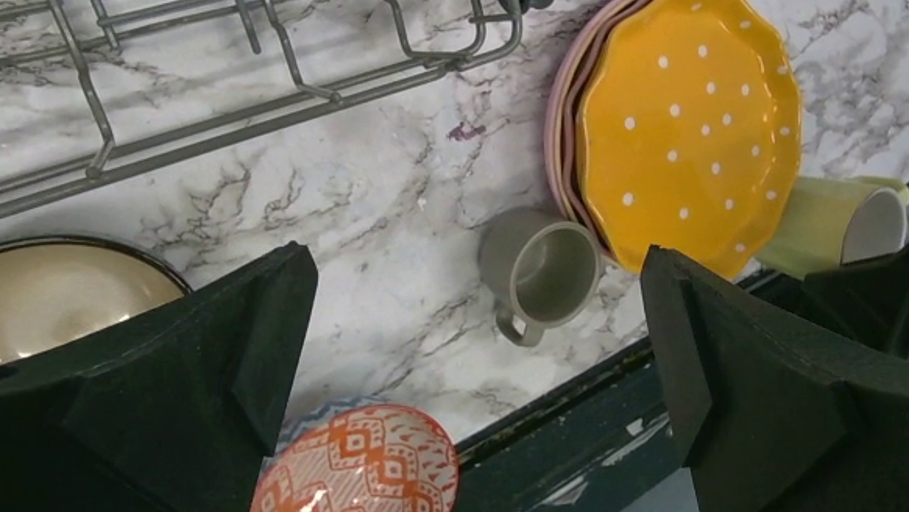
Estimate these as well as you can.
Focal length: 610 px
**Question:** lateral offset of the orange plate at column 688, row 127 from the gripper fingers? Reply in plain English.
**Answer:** Estimate: 12.9 cm to the right.

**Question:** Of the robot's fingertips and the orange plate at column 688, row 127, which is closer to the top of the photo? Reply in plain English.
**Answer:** The orange plate at column 688, row 127 is closer to the top edge than the robot's fingertips.

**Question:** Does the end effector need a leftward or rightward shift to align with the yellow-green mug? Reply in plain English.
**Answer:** The yellow-green mug? right.

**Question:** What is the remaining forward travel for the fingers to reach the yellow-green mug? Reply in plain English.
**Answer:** I'd say 16.9 cm.

